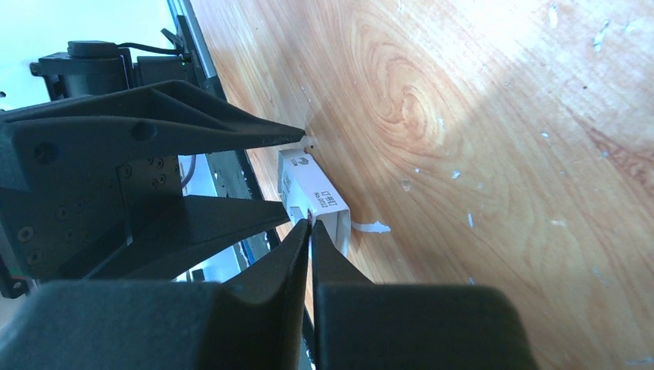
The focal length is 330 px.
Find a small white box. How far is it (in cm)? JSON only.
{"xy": [311, 200], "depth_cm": 14.9}
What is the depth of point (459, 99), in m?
0.10
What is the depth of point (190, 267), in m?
0.17
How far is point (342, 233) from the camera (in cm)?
15.4
